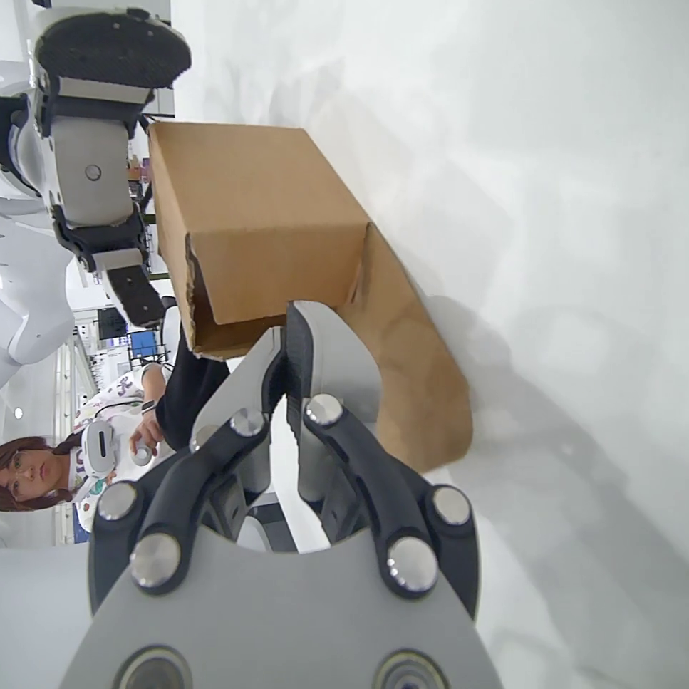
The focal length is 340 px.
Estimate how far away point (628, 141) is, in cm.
6.7
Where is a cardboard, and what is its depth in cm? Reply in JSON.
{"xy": [259, 226], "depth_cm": 13.1}
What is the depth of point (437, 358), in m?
0.126
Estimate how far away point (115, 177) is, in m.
0.189
